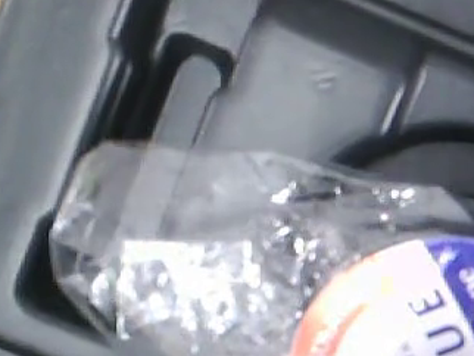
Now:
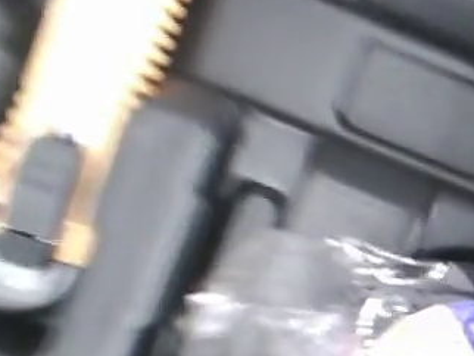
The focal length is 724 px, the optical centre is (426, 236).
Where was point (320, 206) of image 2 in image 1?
[275, 66]
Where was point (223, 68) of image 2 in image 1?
out of view
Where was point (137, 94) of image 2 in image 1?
out of view
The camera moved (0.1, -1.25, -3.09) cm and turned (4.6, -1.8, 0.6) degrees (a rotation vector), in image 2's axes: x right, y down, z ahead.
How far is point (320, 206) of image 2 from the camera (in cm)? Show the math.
In image 1: (275, 66)
Lens distortion: small
With the camera's turn undone = (275, 66) rotated by (-4.6, 1.8, -0.6) degrees = (299, 129)
Shift in y = 129 - 206 = -77 px
Pixels from centre = 129 - 236 = -107 px
Depth = (focal length × move down - pixels from centre × move ahead) / shift = (724 × (-1.25) - (-107) × (-3.09)) / (-77) = (-905 - 330.63) / (-77) = -1235.63 / (-77) = 16.0 cm
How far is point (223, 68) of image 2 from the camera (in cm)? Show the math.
In image 1: out of view, so can't triangulate
Depth by eye ≈ 17.2 cm
